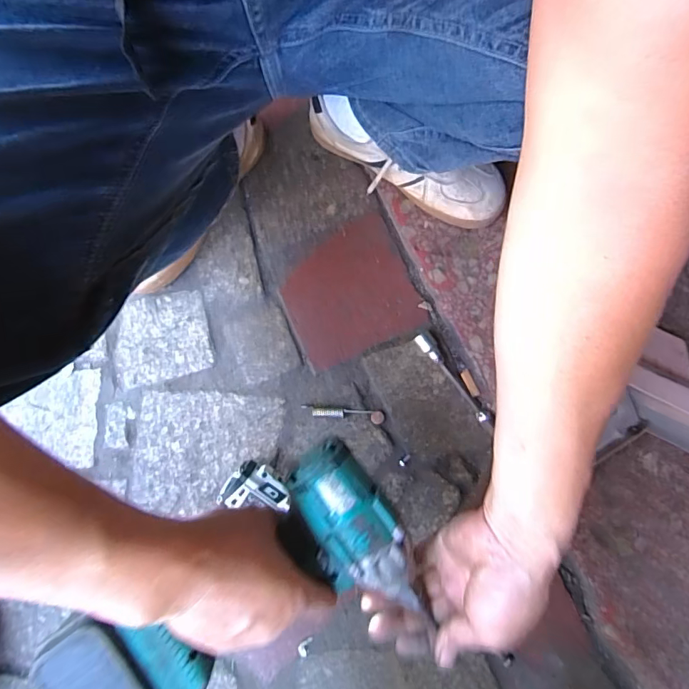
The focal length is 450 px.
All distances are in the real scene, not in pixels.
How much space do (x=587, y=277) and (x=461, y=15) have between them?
0.573 feet

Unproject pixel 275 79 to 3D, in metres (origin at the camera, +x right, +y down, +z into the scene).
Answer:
(-0.056, -0.216, 0.367)

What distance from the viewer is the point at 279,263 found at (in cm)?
56.3

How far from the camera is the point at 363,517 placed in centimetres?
32.4

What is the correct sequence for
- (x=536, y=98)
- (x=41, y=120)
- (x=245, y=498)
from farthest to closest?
(x=245, y=498)
(x=41, y=120)
(x=536, y=98)

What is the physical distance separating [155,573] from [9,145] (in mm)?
233

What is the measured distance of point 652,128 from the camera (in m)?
0.184

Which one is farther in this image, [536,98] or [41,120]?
[41,120]

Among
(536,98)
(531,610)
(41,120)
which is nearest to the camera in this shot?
(536,98)

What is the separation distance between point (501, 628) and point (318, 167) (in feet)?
1.713

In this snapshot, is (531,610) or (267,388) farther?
(267,388)

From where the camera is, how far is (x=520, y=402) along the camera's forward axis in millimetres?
273

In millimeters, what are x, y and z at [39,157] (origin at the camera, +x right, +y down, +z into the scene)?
(-163, -100, 240)

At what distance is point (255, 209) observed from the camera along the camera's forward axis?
1.892 ft

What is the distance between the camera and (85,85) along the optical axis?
26.3cm

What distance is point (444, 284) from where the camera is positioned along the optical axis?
1.804ft

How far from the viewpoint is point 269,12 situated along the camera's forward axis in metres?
0.303

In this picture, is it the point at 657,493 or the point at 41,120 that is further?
the point at 657,493

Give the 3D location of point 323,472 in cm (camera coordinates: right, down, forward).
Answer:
(-1.5, 9.2, 32.4)

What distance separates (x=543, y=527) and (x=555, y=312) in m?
0.146

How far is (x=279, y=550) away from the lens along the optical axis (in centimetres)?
30.2

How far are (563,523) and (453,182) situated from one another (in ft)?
1.249

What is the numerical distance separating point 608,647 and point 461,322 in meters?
0.387
